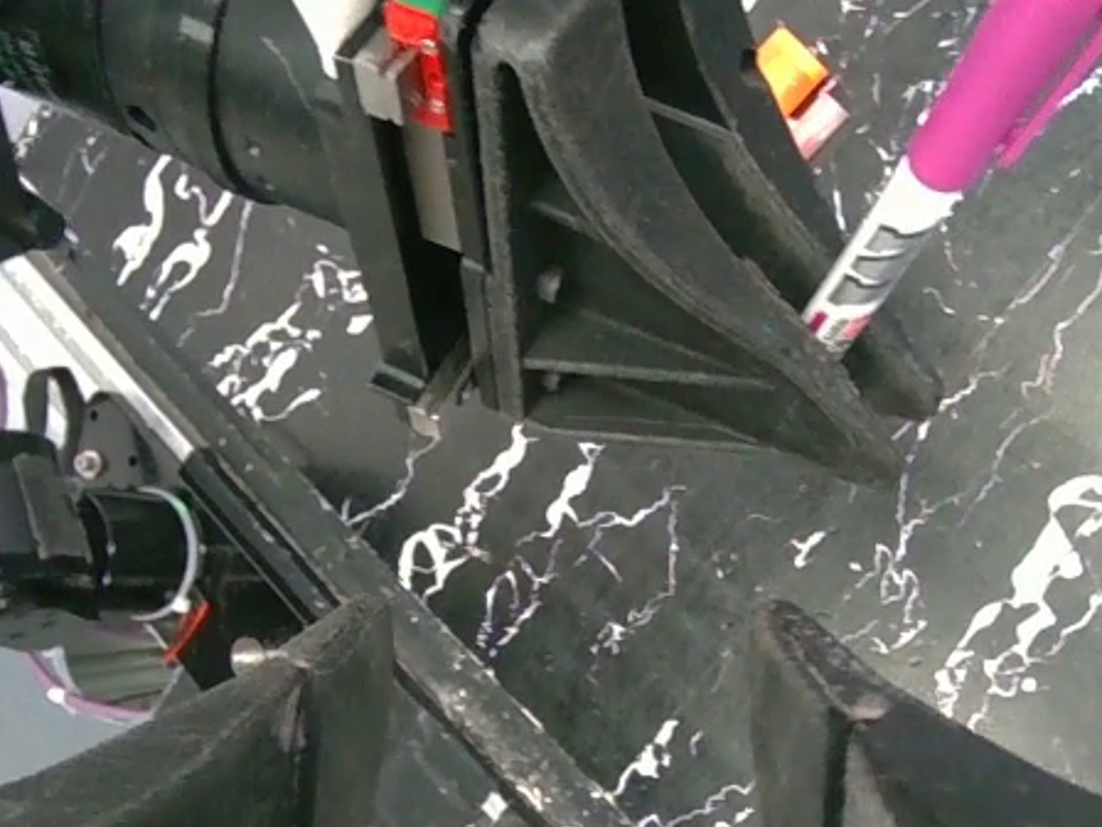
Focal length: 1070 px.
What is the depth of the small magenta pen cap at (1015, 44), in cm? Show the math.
True size ≈ 1.4 cm
Edge pixels: (980, 24), (1078, 81)
Size in the image = √((1078 - 980)² + (81 - 24)²) = 113 px
Distance from the camera = focal length · true size / size in the image = 1070 · 1.4 / 113 = 13.3 cm
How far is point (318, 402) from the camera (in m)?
0.506
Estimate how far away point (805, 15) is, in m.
0.413
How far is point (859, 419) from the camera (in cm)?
20.2
